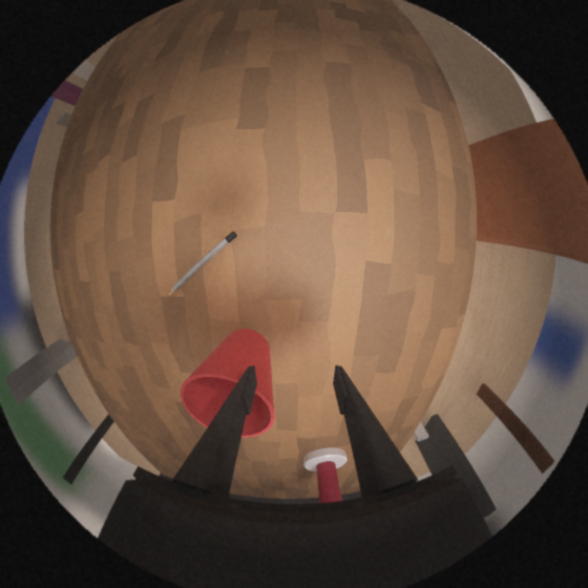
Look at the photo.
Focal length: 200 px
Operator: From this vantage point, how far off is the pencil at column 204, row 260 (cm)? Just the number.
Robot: 18.9
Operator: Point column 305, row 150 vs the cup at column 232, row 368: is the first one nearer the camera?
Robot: no
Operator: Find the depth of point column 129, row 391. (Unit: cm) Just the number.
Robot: 25.9
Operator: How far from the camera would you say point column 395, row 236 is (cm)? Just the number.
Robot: 19.1
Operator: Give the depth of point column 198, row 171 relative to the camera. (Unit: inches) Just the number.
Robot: 6.6
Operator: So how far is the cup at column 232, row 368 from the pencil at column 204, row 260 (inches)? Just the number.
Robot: 4.6
